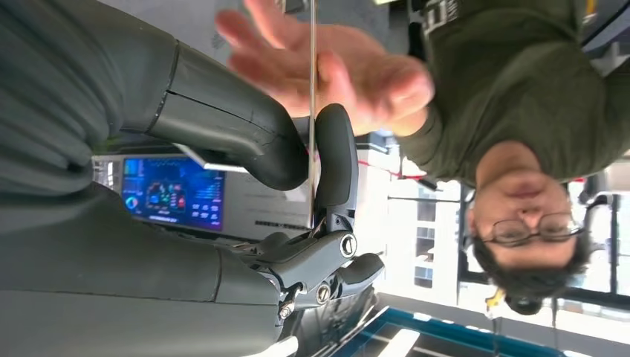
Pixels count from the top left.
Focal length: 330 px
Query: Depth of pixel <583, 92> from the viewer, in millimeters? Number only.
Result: 511
